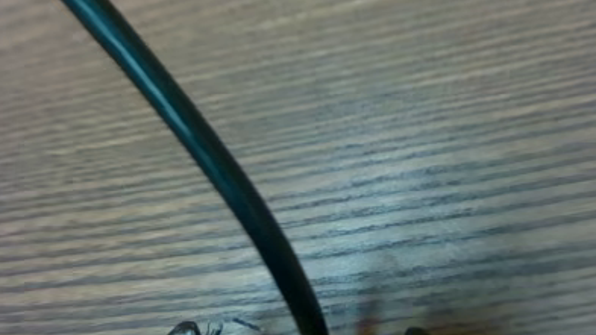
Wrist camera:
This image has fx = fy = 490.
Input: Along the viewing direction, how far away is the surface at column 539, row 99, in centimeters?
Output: 13.4 cm
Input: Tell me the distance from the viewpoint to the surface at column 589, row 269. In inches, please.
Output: 4.7 in
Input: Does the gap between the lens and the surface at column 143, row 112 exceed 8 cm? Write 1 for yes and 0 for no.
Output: 1
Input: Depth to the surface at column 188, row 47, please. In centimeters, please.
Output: 16.1 cm
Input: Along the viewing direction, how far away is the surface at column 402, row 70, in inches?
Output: 5.7 in
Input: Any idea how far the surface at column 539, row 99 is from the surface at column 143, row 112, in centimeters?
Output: 11.7 cm
